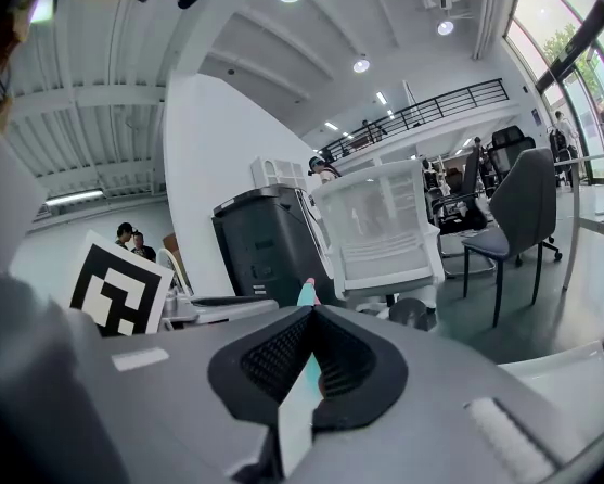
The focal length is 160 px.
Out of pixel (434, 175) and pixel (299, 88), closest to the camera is pixel (434, 175).
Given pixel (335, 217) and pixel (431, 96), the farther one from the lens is pixel (431, 96).
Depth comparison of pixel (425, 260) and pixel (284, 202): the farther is pixel (284, 202).
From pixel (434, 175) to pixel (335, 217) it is 3.23 metres.
